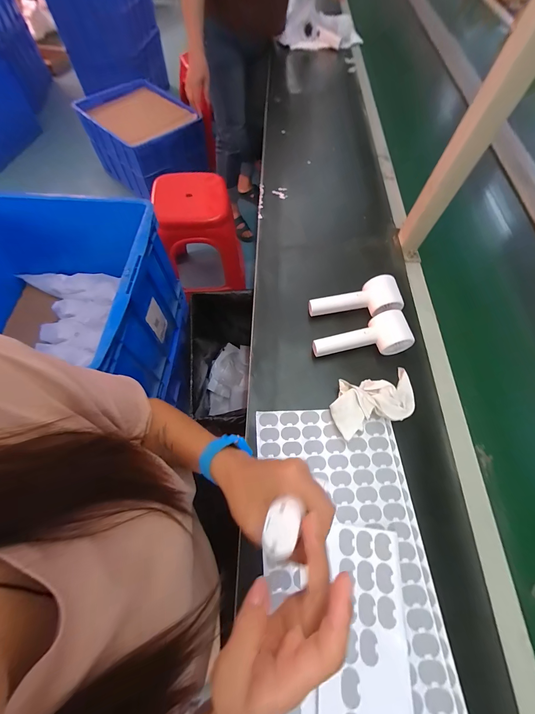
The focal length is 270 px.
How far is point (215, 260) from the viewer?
1723mm

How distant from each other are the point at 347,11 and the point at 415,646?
1.865 m

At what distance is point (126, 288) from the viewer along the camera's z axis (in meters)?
0.595

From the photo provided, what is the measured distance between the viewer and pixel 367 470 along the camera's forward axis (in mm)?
395

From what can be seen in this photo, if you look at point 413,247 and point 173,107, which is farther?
point 173,107

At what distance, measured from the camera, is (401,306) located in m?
0.472

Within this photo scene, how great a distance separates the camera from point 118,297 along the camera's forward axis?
581 mm

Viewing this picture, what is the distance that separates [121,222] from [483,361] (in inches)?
40.03

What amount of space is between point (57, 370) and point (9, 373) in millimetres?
31

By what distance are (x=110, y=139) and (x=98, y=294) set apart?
5.182ft

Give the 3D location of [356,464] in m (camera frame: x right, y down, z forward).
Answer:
(0.130, 0.156, 0.397)

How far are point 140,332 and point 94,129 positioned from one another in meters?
2.146

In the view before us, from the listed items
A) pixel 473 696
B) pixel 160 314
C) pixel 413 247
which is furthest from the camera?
pixel 160 314

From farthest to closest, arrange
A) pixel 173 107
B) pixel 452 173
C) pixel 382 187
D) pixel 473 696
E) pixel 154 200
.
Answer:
pixel 173 107 → pixel 154 200 → pixel 382 187 → pixel 452 173 → pixel 473 696

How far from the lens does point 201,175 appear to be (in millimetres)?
1179

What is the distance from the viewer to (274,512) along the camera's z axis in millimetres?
195

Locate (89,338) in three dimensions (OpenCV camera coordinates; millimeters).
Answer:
(-571, -59, 878)

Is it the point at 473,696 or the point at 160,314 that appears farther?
the point at 160,314

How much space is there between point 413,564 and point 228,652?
0.284m

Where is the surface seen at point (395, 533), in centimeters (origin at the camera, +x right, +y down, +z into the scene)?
(16.6, 22.9, 35.5)

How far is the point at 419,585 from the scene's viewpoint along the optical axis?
1.106ft

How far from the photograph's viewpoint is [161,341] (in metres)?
0.820

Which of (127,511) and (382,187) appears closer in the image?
(127,511)
